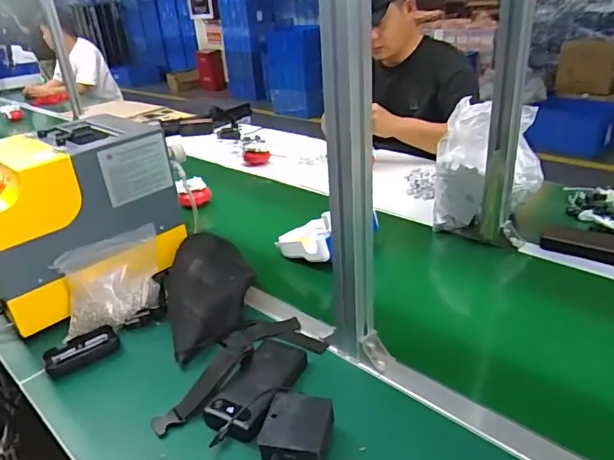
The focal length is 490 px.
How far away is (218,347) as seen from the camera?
732mm

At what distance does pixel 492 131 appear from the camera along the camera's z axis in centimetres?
87.0

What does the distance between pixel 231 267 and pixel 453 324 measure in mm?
576

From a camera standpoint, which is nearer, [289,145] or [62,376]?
[62,376]

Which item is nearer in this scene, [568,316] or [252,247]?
[568,316]

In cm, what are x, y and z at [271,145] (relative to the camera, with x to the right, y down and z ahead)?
(-10.9, -26.2, 149.3)

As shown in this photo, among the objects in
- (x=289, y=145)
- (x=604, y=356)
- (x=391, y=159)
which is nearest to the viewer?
(x=604, y=356)

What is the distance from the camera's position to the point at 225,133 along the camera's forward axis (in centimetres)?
168.2

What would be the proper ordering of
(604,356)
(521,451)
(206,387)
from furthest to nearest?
(604,356)
(206,387)
(521,451)

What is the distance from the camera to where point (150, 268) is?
81.9cm

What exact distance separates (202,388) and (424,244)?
0.69 meters

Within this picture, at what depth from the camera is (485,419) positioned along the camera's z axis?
1.900 feet

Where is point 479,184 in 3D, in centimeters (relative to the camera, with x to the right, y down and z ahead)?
(32.5, -8.6, 93.1)

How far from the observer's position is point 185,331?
73.5 centimetres

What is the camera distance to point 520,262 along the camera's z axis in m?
1.00

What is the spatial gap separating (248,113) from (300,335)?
1.96m

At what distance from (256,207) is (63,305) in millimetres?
770

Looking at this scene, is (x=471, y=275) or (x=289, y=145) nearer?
(x=471, y=275)

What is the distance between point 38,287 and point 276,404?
1.484 feet

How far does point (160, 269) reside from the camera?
2.818ft

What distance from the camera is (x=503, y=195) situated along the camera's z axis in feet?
2.97

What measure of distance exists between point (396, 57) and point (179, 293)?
1031 mm

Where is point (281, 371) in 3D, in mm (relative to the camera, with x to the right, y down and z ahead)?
(-35, 196, 674)
